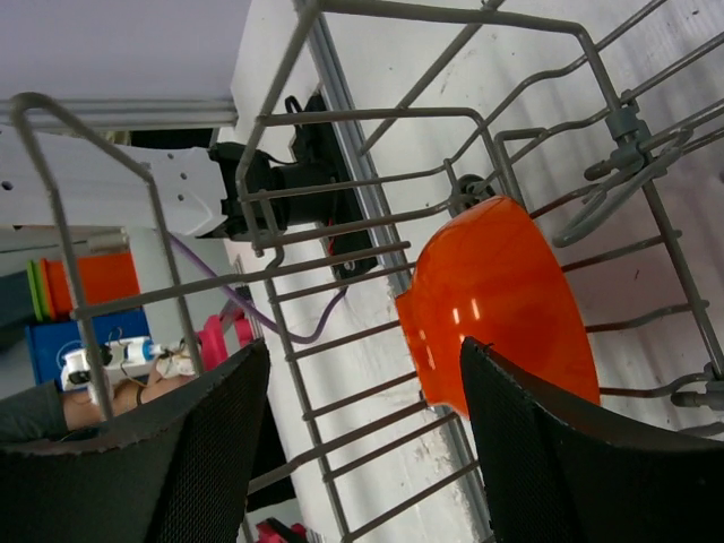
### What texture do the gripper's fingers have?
They're covered in fine parallel ridges.

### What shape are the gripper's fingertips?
Blunt, with rounded edges

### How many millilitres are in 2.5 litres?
There are 2,500 millilitres in 2.5 litres.

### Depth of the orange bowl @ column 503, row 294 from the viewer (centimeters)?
15.7

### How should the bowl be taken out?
Grip its rim and lift it clear of the wires

